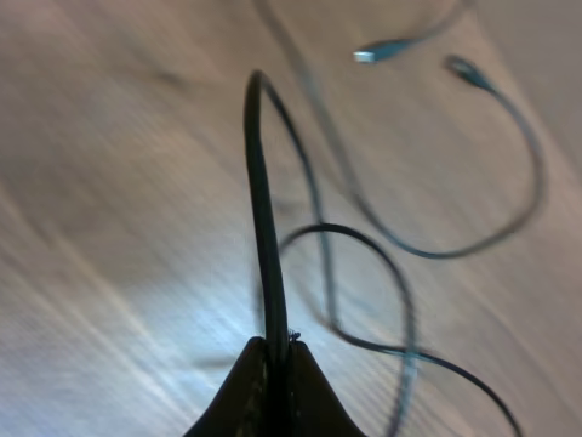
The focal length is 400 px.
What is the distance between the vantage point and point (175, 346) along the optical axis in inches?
10.13

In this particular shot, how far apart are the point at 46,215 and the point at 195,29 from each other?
15.7cm

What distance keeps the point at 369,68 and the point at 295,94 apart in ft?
0.229

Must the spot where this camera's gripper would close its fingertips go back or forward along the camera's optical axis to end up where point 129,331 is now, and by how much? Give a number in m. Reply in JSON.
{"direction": "forward", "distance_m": 0.153}

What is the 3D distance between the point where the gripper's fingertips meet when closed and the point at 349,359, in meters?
0.224

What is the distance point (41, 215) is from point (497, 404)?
39.1cm

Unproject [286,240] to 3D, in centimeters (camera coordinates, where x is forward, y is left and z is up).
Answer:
(28.7, 0.3, -1.6)

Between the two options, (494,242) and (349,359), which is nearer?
(349,359)

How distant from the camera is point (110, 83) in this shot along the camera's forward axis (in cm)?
25.0

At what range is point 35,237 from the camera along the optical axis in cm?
23.2

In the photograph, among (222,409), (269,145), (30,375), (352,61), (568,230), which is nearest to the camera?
(222,409)

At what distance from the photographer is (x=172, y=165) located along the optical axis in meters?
0.261

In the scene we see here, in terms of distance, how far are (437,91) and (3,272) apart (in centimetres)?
34.6

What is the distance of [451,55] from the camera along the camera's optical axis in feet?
1.138

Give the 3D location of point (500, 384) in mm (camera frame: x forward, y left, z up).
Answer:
(351, -186, -147)

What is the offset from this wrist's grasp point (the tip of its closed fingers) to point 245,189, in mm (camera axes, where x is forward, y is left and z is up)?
(183, 29, 54)

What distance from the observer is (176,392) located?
0.841ft

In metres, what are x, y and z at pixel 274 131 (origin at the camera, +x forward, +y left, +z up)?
(0.287, 0.012, 0.063)

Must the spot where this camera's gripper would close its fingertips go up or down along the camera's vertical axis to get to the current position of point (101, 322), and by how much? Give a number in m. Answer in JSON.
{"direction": "down", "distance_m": 0.031}

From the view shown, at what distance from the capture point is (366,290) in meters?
0.308

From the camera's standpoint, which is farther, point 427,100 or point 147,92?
point 427,100

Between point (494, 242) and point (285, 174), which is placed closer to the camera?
point (285, 174)

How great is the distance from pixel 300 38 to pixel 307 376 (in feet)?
0.917

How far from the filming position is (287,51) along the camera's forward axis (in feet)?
0.963

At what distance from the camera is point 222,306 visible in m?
0.269

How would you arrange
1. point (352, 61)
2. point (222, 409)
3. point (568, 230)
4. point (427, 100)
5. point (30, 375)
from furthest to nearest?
point (568, 230) → point (427, 100) → point (352, 61) → point (30, 375) → point (222, 409)

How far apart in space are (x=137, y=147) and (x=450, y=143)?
25.4 centimetres
